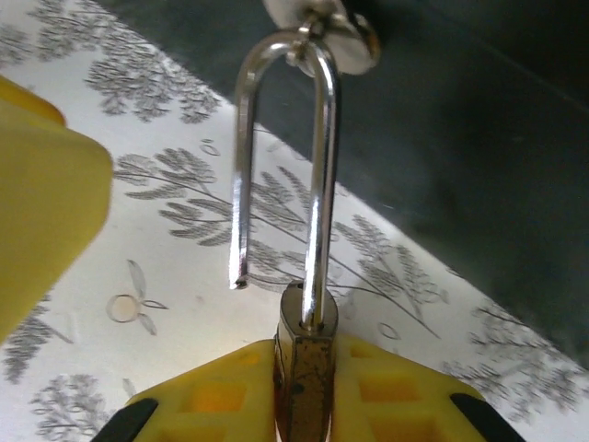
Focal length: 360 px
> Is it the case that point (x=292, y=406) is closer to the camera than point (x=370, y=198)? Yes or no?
Yes.
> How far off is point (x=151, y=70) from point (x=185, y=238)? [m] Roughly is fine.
About 0.06 metres.
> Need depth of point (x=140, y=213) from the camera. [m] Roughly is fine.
About 0.11 metres.
